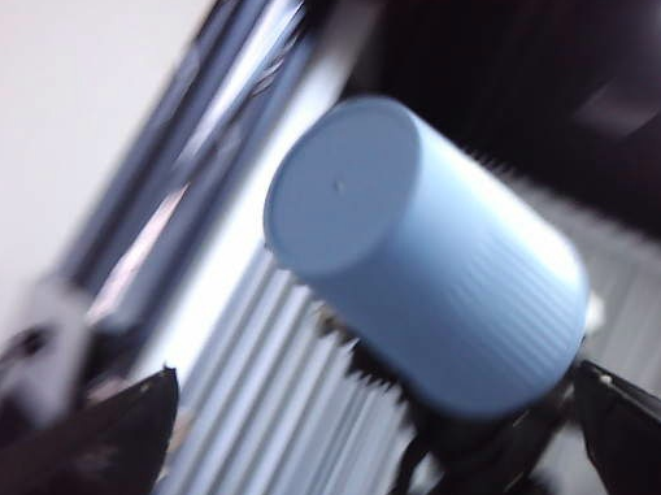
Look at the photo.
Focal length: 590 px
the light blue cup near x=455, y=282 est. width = 7.0 centimetres
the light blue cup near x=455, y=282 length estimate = 11.8 centimetres
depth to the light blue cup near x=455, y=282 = 17.6 centimetres
